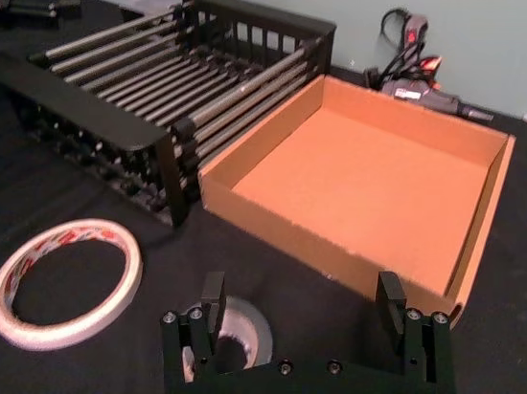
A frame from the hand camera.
Between the white tape at column 25, row 336 and the brown box, which is nearer the lens?
white tape

I'd like to know the width of the brown box. Answer in cm. Number only.
20.4

